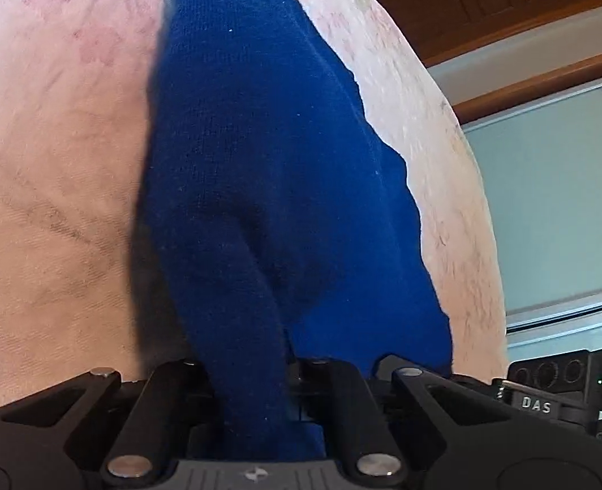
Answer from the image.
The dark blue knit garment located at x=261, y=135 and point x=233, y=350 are 6.7 centimetres apart.
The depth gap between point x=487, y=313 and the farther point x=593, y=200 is 41.4 centimetres.
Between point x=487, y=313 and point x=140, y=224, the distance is 61.3 centimetres.
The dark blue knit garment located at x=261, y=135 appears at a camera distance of 13.0 centimetres.
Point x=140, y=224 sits 11.8 centimetres from the camera.
